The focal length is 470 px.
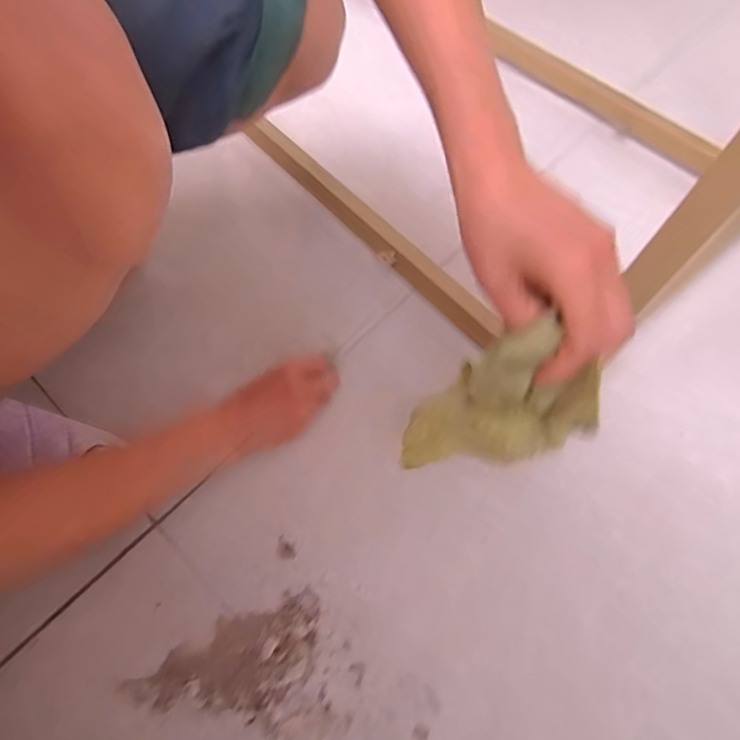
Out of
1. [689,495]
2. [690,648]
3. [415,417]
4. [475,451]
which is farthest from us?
[689,495]

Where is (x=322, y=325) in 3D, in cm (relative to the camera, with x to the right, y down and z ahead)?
(-5.5, -5.2, 54.5)

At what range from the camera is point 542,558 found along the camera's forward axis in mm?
413

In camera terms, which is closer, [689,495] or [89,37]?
[89,37]

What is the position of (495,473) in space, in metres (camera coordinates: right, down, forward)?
(0.118, 0.097, 0.445)

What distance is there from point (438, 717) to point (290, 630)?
0.129 metres

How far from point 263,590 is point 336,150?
1.954 feet

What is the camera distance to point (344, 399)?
0.484 metres

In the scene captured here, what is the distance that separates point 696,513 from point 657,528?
4.1 centimetres

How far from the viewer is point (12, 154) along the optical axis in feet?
0.503

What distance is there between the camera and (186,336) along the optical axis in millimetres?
536

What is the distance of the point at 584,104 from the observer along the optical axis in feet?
2.241

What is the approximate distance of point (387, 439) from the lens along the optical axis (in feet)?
1.515

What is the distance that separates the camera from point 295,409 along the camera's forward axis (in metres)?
0.430

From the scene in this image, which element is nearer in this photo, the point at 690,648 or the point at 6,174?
the point at 6,174

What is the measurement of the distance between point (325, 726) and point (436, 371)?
31.2 cm

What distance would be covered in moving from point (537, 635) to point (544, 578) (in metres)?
0.046

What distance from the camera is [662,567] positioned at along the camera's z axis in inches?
16.12

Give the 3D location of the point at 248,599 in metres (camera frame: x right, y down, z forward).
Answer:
(-0.101, 0.191, 0.392)

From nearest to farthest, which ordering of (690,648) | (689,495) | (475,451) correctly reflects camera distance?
(475,451), (690,648), (689,495)

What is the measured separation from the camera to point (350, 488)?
438mm

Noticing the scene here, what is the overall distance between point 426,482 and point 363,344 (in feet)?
0.547

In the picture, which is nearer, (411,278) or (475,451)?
(475,451)
